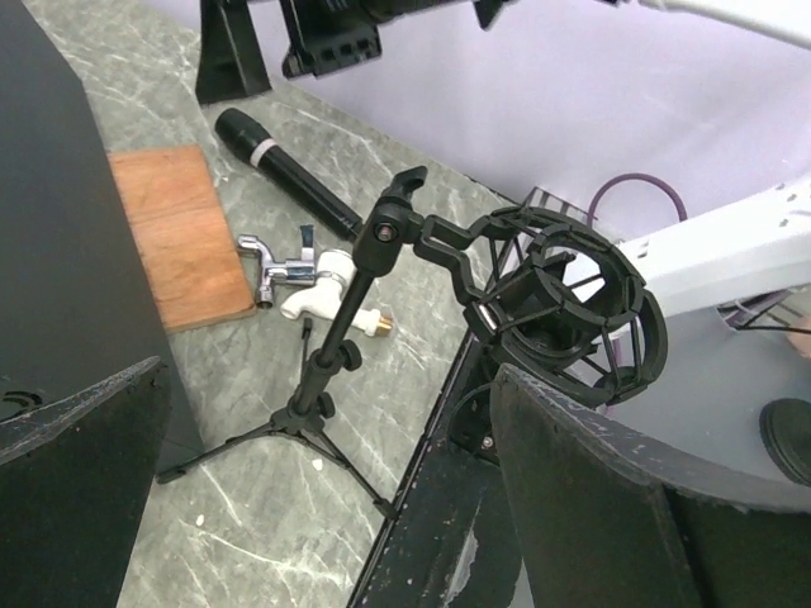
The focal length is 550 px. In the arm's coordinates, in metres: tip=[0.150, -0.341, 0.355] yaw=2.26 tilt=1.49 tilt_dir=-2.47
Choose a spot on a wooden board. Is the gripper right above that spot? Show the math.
Wooden board: pixel (202, 294)
Spot straight below the gripper: (237, 567)
Error right in the image ≈ -0.064 m
Error up in the image ≈ 0.232 m
Image right, in the arm's axes = (cos(yaw), sin(yaw)) = (cos(2.26), sin(2.26)) = (-0.636, 0.772)
Image up, in the arm's axes = (-sin(yaw), cos(yaw)) = (-0.772, -0.636)
Move = error right × image right + error up × image up = -0.064 × (-0.636, 0.772) + 0.232 × (-0.772, -0.636) = (-0.138, -0.197) m
Goal = tip + move = (0.150, -0.341) + (-0.138, -0.197) = (0.012, -0.538) m
Distance to move = √((-0.138)² + (-0.197)²) = 0.241 m
Lined up (within 0.02 m)? 0.241 ≥ 0.02, so no
